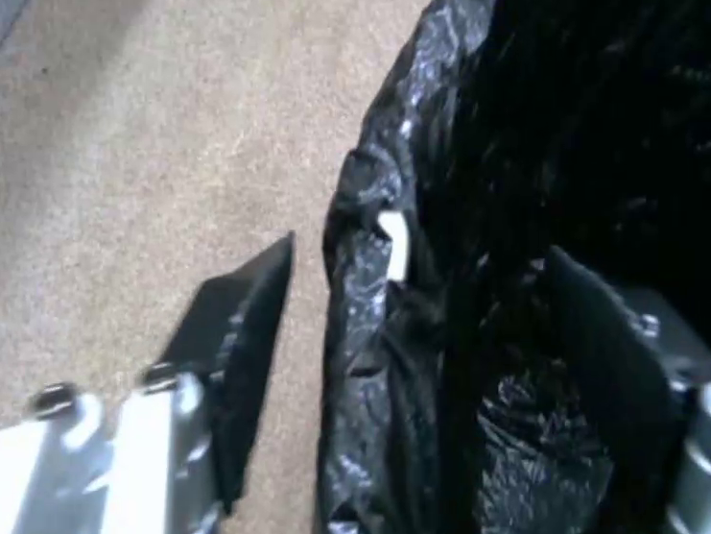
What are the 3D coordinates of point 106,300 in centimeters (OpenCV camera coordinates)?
(-18.1, 1.8, 34.9)

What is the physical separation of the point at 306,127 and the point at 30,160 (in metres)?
0.219

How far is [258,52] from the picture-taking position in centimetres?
41.8

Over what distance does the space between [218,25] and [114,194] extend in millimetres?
146

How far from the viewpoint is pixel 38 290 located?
350 mm

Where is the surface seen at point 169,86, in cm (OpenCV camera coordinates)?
(-15.7, -11.4, 40.4)

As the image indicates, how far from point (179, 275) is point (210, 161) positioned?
7.6 centimetres

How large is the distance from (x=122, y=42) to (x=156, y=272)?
0.170 metres

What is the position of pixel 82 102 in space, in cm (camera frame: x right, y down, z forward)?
(-22.4, -10.2, 39.7)

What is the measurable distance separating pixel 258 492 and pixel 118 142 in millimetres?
238

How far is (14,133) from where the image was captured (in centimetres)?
38.8

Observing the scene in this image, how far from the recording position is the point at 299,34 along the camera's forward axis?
16.77 inches

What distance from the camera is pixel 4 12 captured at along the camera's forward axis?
408 millimetres

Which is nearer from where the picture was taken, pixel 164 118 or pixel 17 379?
pixel 17 379

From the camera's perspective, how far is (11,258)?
359mm

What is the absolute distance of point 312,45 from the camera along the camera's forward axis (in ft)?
1.389

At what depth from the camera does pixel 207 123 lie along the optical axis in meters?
0.396

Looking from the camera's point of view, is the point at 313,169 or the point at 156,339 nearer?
the point at 156,339

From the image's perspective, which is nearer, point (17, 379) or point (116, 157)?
point (17, 379)

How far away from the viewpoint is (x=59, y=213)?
14.46 inches

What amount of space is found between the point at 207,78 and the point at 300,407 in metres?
0.228
